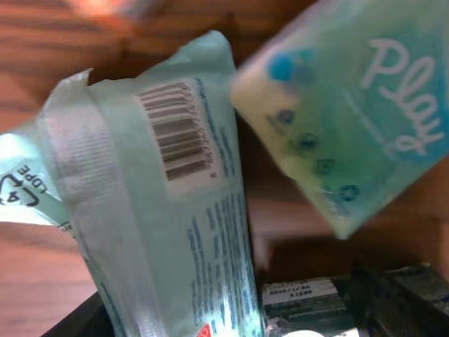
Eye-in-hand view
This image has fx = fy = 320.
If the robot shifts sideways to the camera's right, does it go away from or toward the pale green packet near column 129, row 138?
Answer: Away from.
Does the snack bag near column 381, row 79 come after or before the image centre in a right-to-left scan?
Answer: Before.
